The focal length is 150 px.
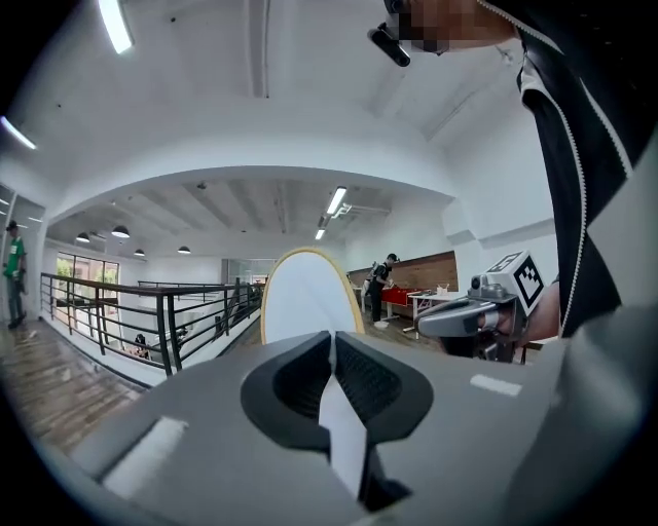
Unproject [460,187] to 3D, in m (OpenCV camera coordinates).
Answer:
(1.949, -1.066, 1.806)

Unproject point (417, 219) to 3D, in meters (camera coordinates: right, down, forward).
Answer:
(1.835, -0.816, 2.955)

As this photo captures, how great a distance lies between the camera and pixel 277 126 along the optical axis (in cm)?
137.5

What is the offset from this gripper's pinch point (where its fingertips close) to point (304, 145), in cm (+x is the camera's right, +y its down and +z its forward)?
(-27.8, -123.1, 128.2)

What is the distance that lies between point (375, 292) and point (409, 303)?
33.08 inches

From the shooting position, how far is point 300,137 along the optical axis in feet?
4.61

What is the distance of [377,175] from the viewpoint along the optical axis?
150.2cm

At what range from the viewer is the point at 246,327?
117.11 inches

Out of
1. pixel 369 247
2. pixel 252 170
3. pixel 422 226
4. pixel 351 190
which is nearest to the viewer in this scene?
pixel 252 170

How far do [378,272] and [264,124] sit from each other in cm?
318.6

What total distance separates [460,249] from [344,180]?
1.99 m

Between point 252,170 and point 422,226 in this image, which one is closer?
point 252,170

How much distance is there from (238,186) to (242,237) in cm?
253.2

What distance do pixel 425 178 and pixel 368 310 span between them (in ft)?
12.84

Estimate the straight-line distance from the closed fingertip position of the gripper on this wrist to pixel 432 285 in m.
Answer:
3.28

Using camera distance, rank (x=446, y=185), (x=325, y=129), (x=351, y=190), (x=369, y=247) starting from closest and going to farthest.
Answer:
(x=325, y=129)
(x=446, y=185)
(x=351, y=190)
(x=369, y=247)

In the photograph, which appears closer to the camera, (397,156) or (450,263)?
(397,156)

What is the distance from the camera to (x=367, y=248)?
502.5cm

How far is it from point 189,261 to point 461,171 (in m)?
8.72

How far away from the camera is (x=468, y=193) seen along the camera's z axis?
67.13 inches

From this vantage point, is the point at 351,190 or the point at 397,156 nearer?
the point at 397,156

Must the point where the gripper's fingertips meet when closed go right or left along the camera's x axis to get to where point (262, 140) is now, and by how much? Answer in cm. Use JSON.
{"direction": "left", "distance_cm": 72.0}

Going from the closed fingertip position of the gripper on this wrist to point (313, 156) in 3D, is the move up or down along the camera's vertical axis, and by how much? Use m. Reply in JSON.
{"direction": "up", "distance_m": 1.070}

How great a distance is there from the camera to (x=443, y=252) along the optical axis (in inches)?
94.25

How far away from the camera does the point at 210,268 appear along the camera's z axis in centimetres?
537.4

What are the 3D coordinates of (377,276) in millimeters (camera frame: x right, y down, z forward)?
(1017, 409, 3242)

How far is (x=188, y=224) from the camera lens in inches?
183.69
